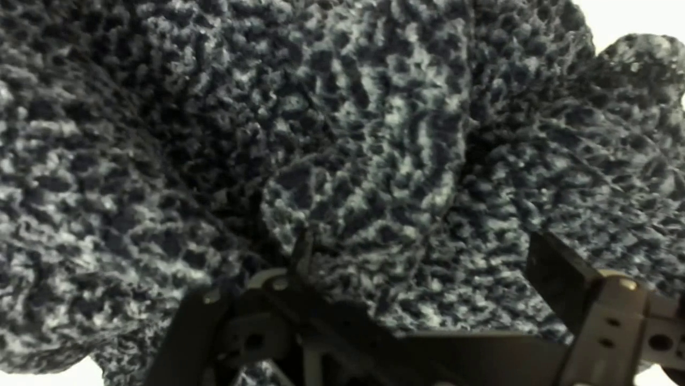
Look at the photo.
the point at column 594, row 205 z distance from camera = 18 cm
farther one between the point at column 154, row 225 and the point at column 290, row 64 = the point at column 290, row 64
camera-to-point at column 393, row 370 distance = 7 cm
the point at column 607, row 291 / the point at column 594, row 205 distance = 8 cm
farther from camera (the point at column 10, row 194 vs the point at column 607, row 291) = the point at column 10, row 194
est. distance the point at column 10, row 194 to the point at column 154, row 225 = 5 cm
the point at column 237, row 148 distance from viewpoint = 21 cm
